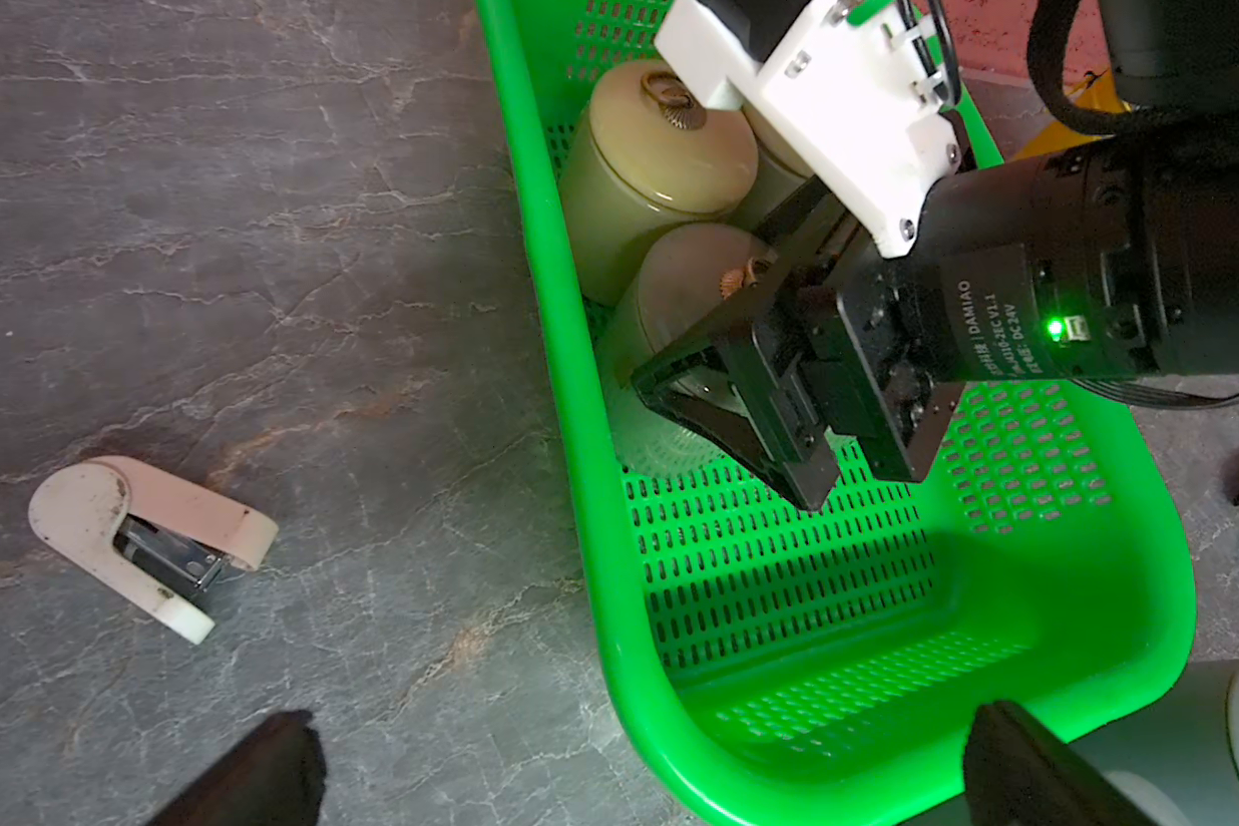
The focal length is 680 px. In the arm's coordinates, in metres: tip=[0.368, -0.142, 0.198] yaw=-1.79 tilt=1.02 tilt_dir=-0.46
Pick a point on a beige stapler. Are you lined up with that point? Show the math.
Beige stapler: pixel (139, 525)
Where the gripper would land if lowered vertically: (462, 751)
Offset right in the picture ≈ -0.118 m
Offset up in the picture ≈ 0.063 m
Picture right, in the arm's axes = (cos(yaw), sin(yaw)) = (cos(-1.79), sin(-1.79)) = (-0.217, -0.976)
Picture up, in the arm's axes = (-sin(yaw), cos(yaw)) = (0.976, -0.217)
Move = offset right × picture right + offset up × picture up = -0.118 × (-0.217, -0.976) + 0.063 × (0.976, -0.217) = (0.087, 0.101) m
Goal = tip + move = (0.368, -0.142) + (0.087, 0.101) = (0.455, -0.041) m
Length of the move = √(0.087² + 0.101²) = 0.133 m
Lined up (within 0.02 m)? 0.133 ≥ 0.02, so no
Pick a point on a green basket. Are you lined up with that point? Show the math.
Green basket: pixel (807, 647)
Where the gripper would land if lowered vertically: (462, 751)
Offset right in the picture ≈ 0.151 m
Offset up in the picture ≈ 0.039 m
Picture right, in the arm's axes = (cos(yaw), sin(yaw)) = (cos(-1.79), sin(-1.79)) = (-0.217, -0.976)
Picture up, in the arm's axes = (-sin(yaw), cos(yaw)) = (0.976, -0.217)
Move = offset right × picture right + offset up × picture up = 0.151 × (-0.217, -0.976) + 0.039 × (0.976, -0.217) = (0.005, -0.156) m
Goal = tip + move = (0.368, -0.142) + (0.005, -0.156) = (0.373, -0.298) m
Length of the move = √(0.005² + (-0.156)²) = 0.156 m
Lined up (within 0.02 m)? 0.156 ≥ 0.02, so no
